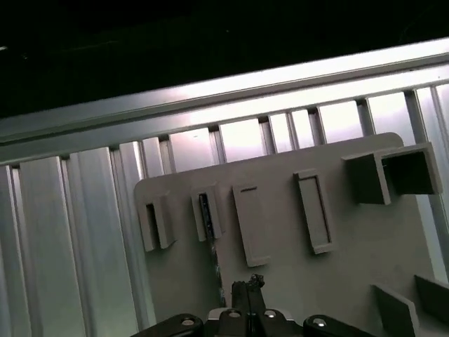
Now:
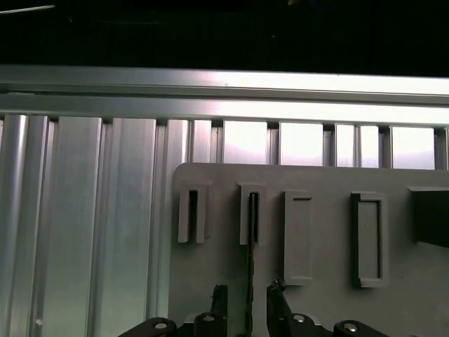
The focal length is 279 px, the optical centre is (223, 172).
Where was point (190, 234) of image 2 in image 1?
[157, 242]
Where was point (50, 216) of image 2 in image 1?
[32, 254]
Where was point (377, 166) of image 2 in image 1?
[313, 145]
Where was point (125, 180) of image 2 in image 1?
[93, 207]
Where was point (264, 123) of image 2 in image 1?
[205, 129]
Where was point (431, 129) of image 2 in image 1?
[354, 101]
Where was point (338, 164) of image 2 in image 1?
[278, 150]
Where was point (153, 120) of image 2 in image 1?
[106, 147]
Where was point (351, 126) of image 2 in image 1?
[283, 114]
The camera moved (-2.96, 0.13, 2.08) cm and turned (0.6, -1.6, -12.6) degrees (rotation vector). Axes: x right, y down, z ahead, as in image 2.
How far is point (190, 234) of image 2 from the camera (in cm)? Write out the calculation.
In image 1: (157, 242)
Lens distortion: small
With the camera's turn undone = (157, 242) rotated by (-0.6, 1.6, 12.6) degrees = (151, 229)
Parallax in x = 151 − 190 = -39 px
Pixels from centre = 151 − 223 = -72 px
Depth = (focal length × move right − pixels from centre × move ahead) / parallax = (279 × (-2.96) − (-72) × 2.08) / (-39) = (-825.84 − (-149.76)) / (-39) = -676.08 / (-39) = 17.3 cm
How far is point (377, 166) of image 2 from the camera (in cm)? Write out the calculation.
In image 1: (313, 145)
Lens distortion: small
With the camera's turn undone = (313, 145) rotated by (-0.6, 1.6, 12.6) degrees = (325, 169)
Parallax in x = 325 − 377 = -52 px
Pixels from centre = 325 − 223 = 102 px
Depth = (focal length × move right − pixels from centre × move ahead) / parallax = (279 × (-2.96) − 102 × 2.08) / (-52) = (-825.84 − 212.16) / (-52) = -1038 / (-52) = 20.0 cm
